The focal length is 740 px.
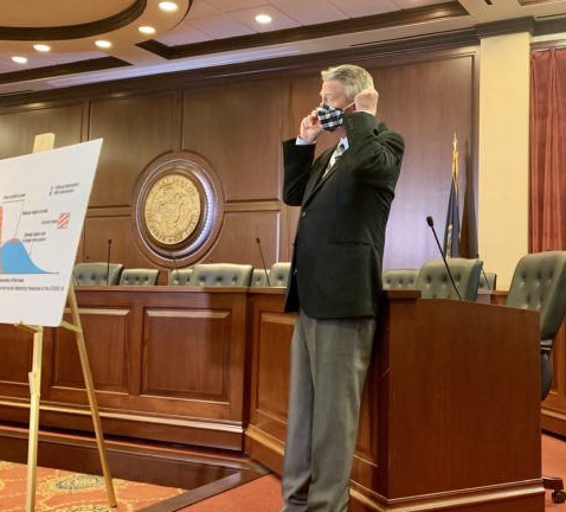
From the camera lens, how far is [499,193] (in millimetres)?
6323

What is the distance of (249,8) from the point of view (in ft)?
21.2

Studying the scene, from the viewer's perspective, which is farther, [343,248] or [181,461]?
[181,461]

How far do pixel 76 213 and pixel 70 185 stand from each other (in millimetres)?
114

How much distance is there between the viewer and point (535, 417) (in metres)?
2.41

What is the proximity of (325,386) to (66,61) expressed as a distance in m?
6.83

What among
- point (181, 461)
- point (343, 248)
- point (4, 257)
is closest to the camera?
point (343, 248)

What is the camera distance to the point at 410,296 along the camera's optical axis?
6.94ft

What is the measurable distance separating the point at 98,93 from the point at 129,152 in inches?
33.2

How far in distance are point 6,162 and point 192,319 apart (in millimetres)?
1182

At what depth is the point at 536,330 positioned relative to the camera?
2.47 m

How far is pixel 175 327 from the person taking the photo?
3.52 m

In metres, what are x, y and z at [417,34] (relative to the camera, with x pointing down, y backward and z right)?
(-2.00, -6.73, 1.21)

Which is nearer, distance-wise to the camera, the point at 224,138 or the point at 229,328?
the point at 229,328

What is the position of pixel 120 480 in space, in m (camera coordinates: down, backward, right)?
(0.98, -3.21, -0.71)

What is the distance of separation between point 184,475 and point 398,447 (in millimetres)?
1334

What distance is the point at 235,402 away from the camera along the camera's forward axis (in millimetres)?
3306

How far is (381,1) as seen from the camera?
6.26 m

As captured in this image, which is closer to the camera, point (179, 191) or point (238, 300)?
point (238, 300)

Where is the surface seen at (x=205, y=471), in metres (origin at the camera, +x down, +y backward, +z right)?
(0.89, -3.07, -0.32)

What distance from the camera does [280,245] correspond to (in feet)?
23.9

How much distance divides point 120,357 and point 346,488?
1.96 m

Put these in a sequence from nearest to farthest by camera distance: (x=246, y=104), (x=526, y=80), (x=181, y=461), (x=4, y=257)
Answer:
(x=4, y=257) < (x=181, y=461) < (x=526, y=80) < (x=246, y=104)
